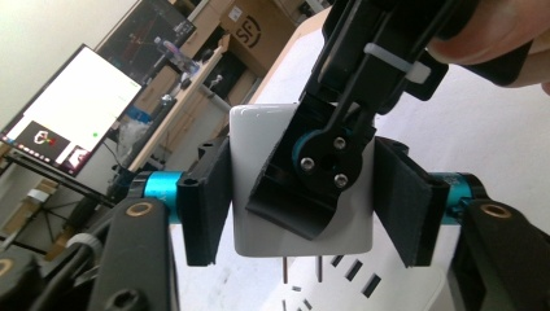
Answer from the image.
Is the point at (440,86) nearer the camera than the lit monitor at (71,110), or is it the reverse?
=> the point at (440,86)
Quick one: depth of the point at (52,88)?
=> 138.4 centimeters
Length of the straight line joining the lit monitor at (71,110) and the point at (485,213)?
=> 176.9 centimeters
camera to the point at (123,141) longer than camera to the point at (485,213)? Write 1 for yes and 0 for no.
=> 1
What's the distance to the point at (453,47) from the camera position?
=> 7.2 centimeters
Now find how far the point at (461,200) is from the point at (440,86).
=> 19.5 centimeters
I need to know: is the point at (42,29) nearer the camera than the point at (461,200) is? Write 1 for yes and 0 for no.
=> 0
